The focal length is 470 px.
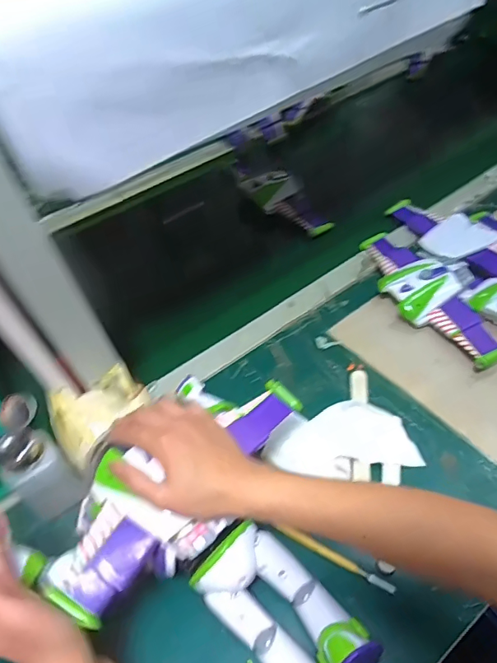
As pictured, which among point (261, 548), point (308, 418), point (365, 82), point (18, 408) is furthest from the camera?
point (365, 82)

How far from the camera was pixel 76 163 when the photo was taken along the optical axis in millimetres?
405

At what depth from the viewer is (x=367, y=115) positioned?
131.3cm

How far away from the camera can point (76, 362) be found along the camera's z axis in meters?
0.480

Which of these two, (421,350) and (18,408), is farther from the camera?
(421,350)

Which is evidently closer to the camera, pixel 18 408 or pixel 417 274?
pixel 18 408

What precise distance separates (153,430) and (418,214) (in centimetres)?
58.5

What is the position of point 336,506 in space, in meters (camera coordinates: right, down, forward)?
(0.065, 0.130, 0.325)

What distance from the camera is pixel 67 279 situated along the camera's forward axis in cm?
42.3

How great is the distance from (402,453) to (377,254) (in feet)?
1.067

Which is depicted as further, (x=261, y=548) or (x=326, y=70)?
(x=326, y=70)

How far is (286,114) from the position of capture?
3.275 ft

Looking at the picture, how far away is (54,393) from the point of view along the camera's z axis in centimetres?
47.8

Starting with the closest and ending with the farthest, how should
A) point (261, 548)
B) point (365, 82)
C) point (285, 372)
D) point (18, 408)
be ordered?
point (261, 548) → point (18, 408) → point (285, 372) → point (365, 82)

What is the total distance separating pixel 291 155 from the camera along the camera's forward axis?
106.4 cm

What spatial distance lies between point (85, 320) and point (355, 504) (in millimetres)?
296

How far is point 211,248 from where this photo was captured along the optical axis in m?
1.393

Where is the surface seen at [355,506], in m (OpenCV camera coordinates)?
(0.078, 0.129, 0.322)

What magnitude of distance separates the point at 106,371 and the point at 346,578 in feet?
1.044

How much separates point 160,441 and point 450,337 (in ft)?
1.296

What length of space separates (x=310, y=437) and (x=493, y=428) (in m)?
0.211

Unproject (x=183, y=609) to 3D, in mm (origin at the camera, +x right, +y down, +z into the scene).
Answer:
(-59, 256, 406)

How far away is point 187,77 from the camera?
0.426 metres
